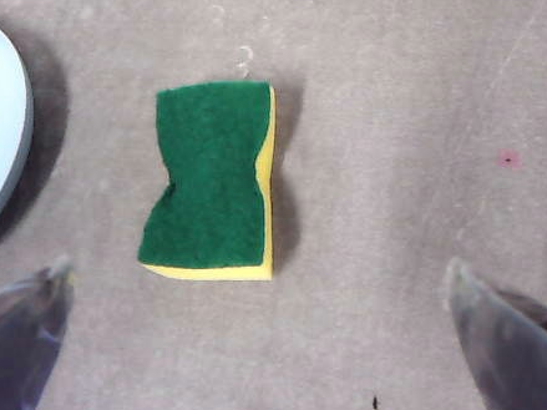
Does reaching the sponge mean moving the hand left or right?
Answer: left
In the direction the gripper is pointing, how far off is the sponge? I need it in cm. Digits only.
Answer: 13.2
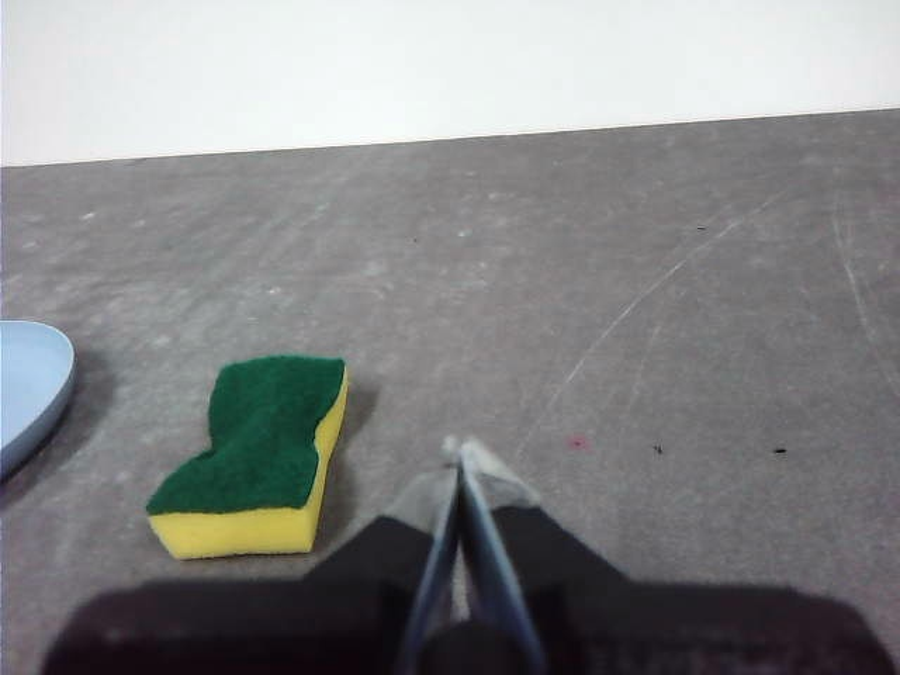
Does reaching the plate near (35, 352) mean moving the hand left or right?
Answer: left
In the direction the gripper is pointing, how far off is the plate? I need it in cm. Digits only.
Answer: 25.6
